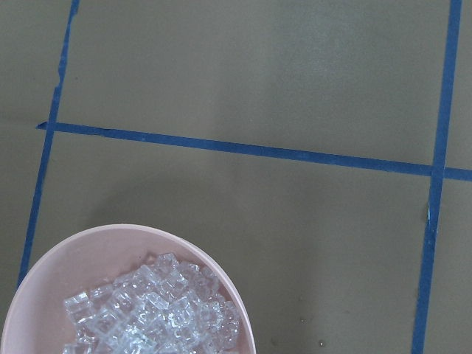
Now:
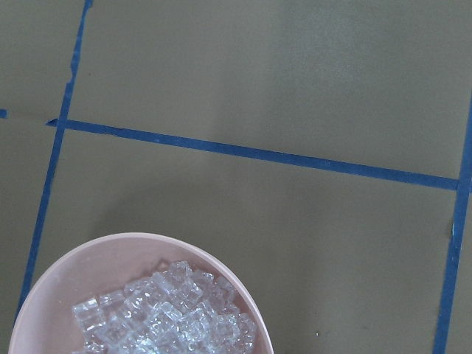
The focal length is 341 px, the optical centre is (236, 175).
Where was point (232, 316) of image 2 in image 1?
[216, 303]
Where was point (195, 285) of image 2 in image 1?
[180, 276]
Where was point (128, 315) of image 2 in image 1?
[116, 305]
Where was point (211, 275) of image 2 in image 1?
[196, 266]
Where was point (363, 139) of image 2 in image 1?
[339, 130]
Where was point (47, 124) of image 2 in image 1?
[37, 127]
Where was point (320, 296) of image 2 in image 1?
[303, 283]
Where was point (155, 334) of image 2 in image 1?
[142, 323]
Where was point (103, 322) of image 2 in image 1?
[93, 315]
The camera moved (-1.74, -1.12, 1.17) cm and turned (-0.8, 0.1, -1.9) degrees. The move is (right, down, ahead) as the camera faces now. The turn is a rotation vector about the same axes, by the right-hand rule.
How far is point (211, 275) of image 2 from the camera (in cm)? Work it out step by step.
Same point in image 1: (196, 266)
Lens distortion: small
Without the rotation = (196, 266) rotated by (0.8, -0.1, 1.9) degrees = (193, 260)
Shift in x = 193 - 211 = -18 px
Pixels from centre = 193 - 236 = -43 px
Depth = (focal length · move right - pixels from centre · move ahead) / shift = (341 · (-1.74) - (-43) · 1.17) / (-18) = (-593.34 - (-50.31)) / (-18) = -543.03 / (-18) = 30.2 cm
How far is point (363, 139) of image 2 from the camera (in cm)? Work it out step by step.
Same point in image 1: (339, 130)
Lens distortion: small
Without the rotation = (339, 130) rotated by (0.8, -0.1, 1.9) degrees = (340, 129)
Shift in x = 340 - 363 = -23 px
Pixels from centre = 340 - 236 = 104 px
Depth = (focal length · move right - pixels from centre · move ahead) / shift = (341 · (-1.74) - 104 · 1.17) / (-23) = (-593.34 - 121.68) / (-23) = -715.02 / (-23) = 31.1 cm
